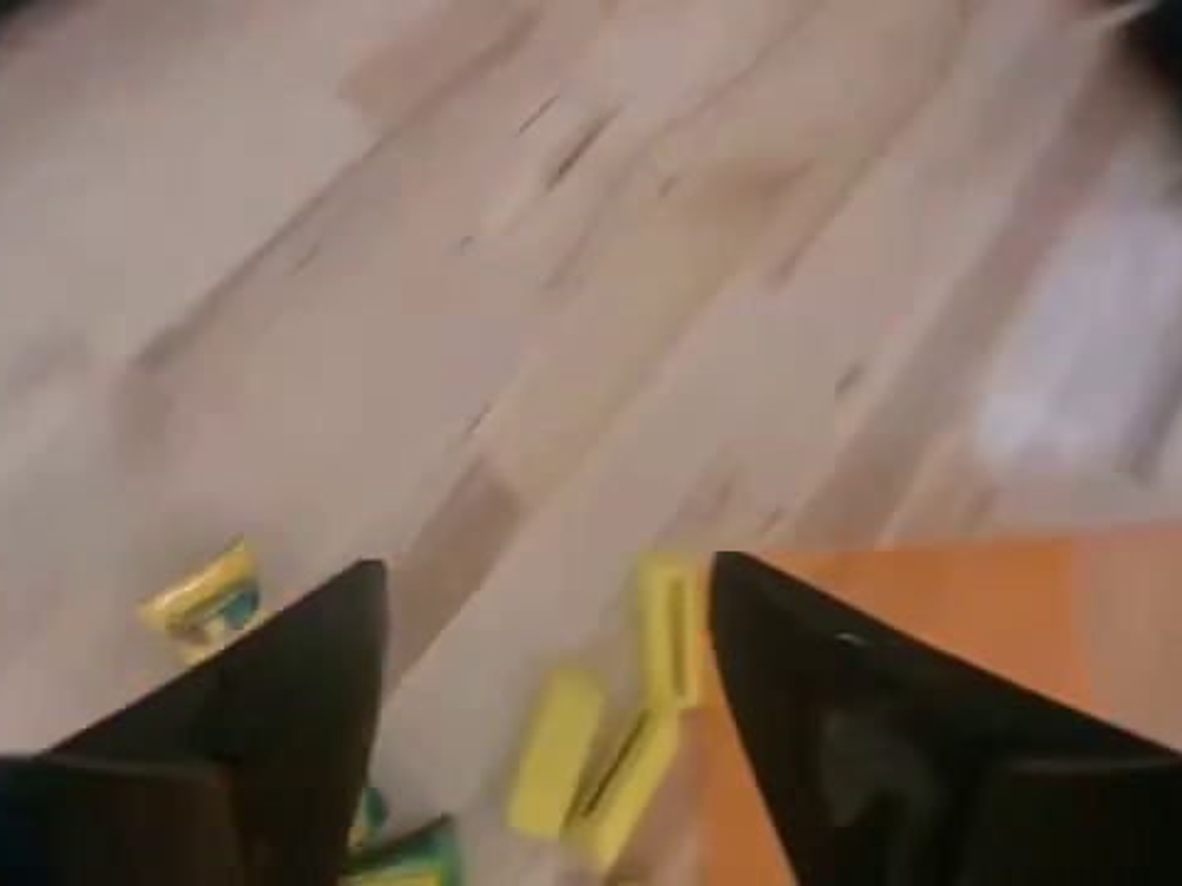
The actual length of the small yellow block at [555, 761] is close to 5.6 centimeters.
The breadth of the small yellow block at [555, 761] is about 2.4 centimeters.
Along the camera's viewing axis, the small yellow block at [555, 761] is 27.1 centimeters out.
